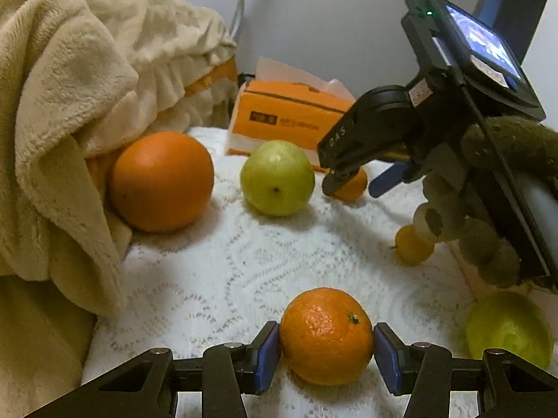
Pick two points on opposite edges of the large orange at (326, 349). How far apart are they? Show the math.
Actual size ≈ 4.1 cm
Endpoints: (320, 288), (331, 385)
Size in pixels = √((331 − 320)² + (385 − 288)²) = 98 px
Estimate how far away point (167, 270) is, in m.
0.19
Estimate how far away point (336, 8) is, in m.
1.43
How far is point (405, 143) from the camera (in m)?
0.21
